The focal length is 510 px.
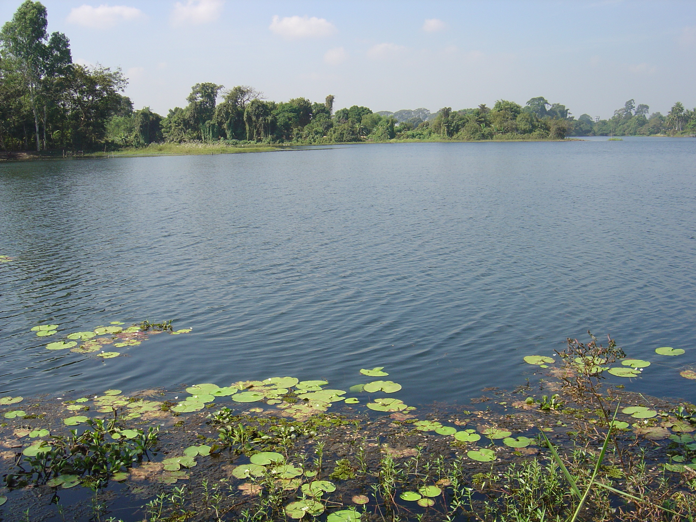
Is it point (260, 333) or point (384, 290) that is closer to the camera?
point (260, 333)

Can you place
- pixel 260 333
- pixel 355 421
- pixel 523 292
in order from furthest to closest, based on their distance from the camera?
pixel 523 292 > pixel 260 333 > pixel 355 421

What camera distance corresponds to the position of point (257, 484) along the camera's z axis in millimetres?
6457

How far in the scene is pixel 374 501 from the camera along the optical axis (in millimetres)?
6207

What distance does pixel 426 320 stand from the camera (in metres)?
13.1

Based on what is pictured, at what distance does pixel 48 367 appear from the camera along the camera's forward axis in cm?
1058

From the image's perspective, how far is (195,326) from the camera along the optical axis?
12859mm

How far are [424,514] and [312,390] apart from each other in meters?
3.70

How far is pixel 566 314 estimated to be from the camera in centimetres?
1334

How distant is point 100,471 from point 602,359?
9590 millimetres

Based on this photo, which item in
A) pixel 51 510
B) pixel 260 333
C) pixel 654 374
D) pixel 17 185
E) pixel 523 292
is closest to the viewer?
pixel 51 510

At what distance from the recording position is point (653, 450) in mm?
7102

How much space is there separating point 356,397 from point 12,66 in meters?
85.1

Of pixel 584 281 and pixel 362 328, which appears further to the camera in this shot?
pixel 584 281

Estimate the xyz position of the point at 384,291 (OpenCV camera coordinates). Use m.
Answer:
(1.10, 0.93, 15.37)

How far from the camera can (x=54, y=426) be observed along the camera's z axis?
8016 mm

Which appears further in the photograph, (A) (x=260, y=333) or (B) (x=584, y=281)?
(B) (x=584, y=281)

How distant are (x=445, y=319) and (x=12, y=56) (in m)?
85.2

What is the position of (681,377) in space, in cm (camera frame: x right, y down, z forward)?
(649, 226, 984)

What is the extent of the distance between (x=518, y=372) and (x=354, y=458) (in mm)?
4597

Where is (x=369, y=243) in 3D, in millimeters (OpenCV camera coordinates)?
(923, -737, 21859)

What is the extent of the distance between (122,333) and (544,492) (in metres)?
10.1

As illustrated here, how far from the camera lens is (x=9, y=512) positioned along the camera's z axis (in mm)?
6031
